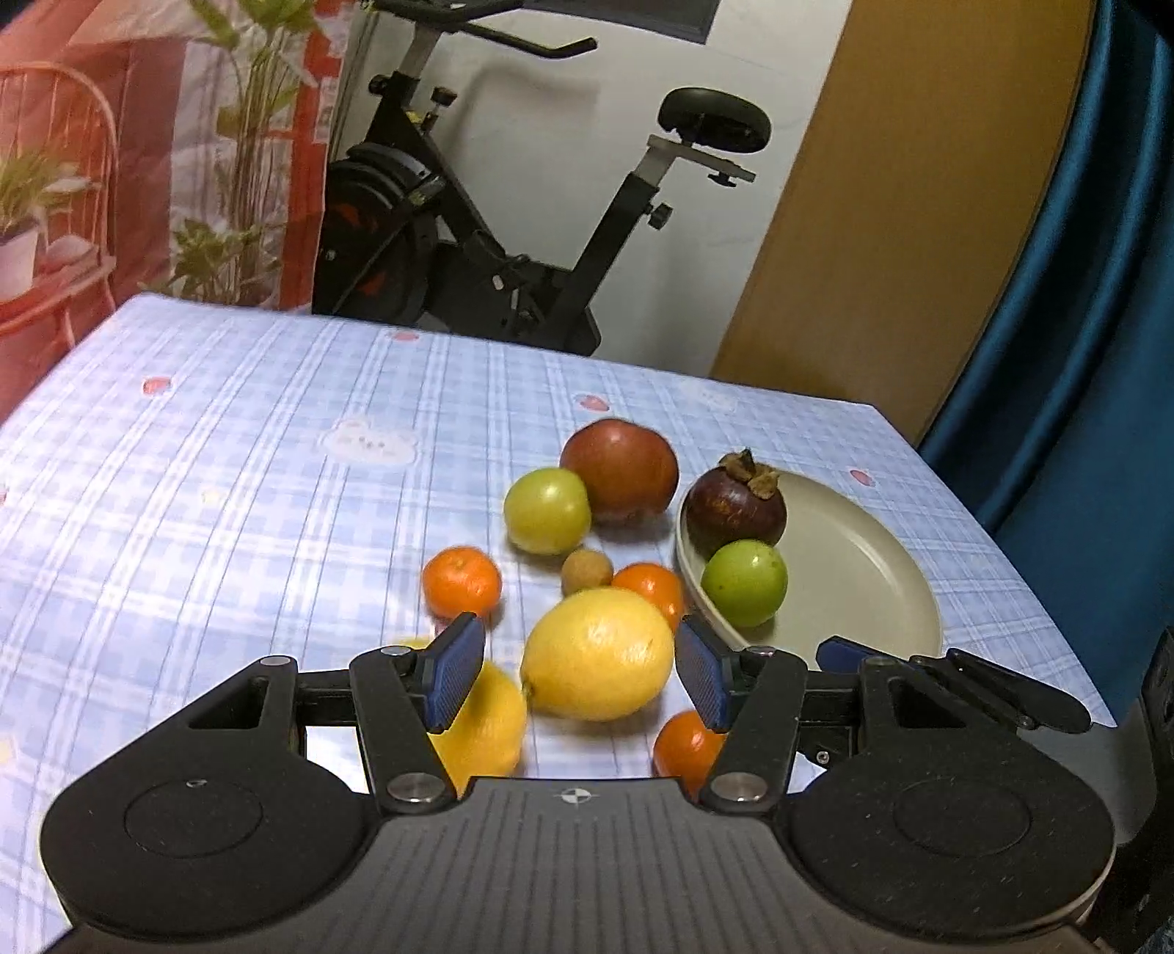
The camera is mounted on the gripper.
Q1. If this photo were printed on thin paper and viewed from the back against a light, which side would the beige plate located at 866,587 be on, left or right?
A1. Left.

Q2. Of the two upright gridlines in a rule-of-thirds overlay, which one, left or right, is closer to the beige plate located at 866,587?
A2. Right.

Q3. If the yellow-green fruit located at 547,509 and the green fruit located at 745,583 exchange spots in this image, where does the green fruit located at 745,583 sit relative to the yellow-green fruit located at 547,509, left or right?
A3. Left.

